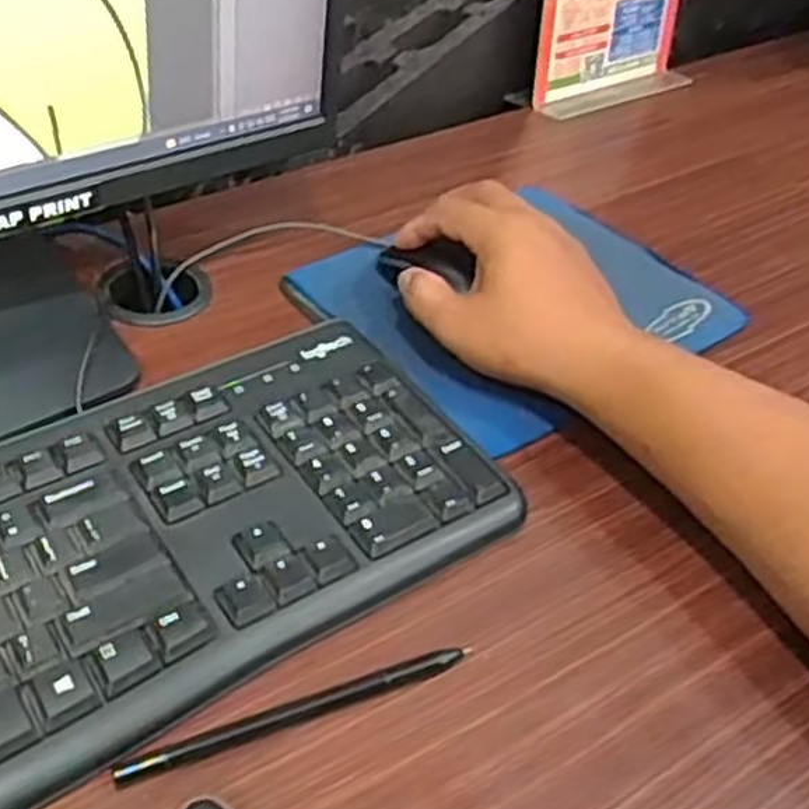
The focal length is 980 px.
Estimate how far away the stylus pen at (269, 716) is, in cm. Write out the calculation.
Edge pixels: (111, 777), (465, 652)
Physical size across the view ≈ 13.7 cm
Apparent size = √((465 − 111)² + (777 − 652)²) = 375 px
Distance from the camera = focal length × physical size / apparent size = 980 × 13.7 / 375 = 35.8 cm
